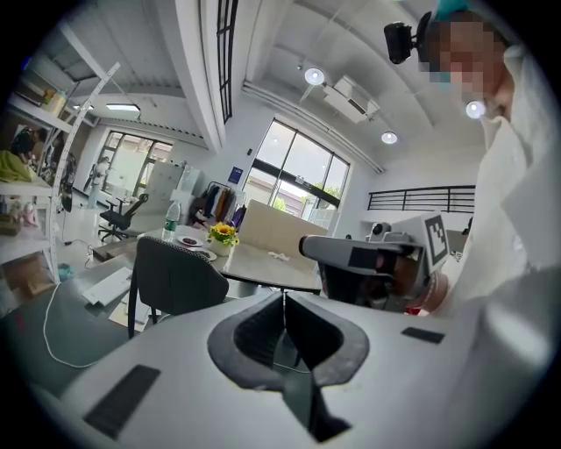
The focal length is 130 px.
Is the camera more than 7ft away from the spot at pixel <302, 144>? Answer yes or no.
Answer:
yes
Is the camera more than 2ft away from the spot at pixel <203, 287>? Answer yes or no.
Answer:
no
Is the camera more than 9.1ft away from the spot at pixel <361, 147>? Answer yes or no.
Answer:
yes
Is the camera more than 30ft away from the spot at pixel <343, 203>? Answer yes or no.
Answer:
no
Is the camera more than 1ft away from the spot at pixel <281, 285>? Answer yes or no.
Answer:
yes
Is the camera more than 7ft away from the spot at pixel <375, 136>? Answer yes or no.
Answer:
yes
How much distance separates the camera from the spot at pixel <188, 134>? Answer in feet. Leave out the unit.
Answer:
10
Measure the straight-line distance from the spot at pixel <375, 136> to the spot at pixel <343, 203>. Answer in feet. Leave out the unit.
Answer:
11
